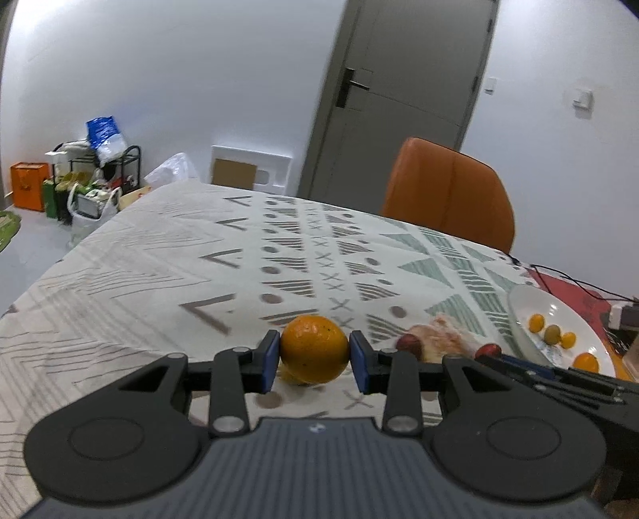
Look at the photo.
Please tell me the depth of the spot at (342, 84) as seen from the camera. Roughly 139.9 cm
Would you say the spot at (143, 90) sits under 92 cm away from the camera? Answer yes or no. No
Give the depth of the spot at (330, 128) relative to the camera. Roughly 153.2 cm
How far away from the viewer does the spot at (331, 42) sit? Roughly 126.4 cm
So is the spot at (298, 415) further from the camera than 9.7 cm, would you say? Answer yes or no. Yes
